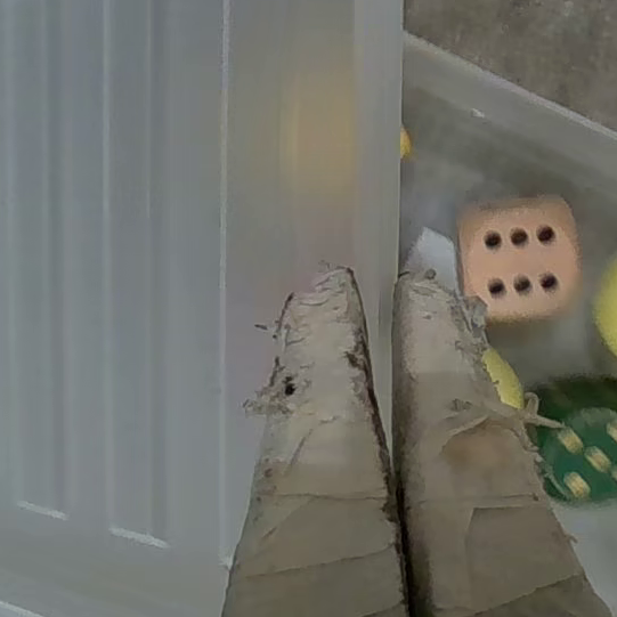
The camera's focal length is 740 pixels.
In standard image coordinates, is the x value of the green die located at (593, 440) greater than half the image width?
yes

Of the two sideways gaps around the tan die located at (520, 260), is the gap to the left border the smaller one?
no

